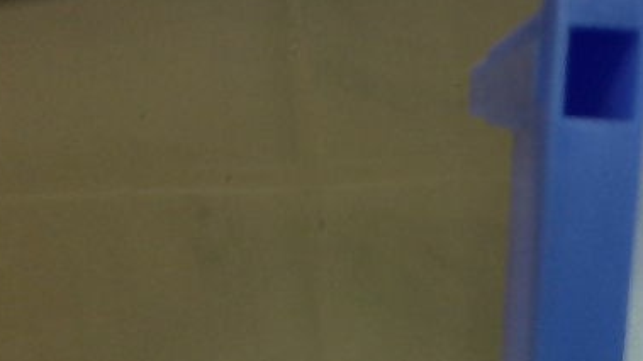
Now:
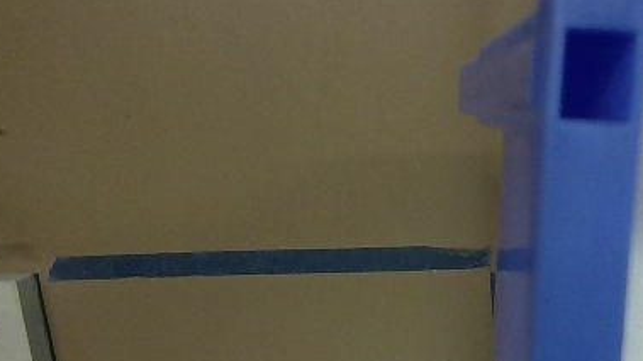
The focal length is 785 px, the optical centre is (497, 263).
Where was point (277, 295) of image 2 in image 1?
out of view
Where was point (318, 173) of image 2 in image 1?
out of view
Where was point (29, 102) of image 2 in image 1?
out of view
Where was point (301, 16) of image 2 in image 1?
out of view
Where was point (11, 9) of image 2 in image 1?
out of view
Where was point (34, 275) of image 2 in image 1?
out of view
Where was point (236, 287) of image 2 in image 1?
out of view
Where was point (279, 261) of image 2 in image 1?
out of view
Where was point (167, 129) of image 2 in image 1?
out of view
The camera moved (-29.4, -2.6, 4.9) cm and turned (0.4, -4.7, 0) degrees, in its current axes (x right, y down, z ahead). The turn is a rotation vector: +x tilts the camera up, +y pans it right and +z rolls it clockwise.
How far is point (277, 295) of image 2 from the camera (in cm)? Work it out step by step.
Same point in image 1: out of view, so can't triangulate
Depth ≈ 32.2 cm
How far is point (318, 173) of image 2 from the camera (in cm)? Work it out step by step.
Same point in image 1: out of view, so can't triangulate
Depth ≈ 30.9 cm
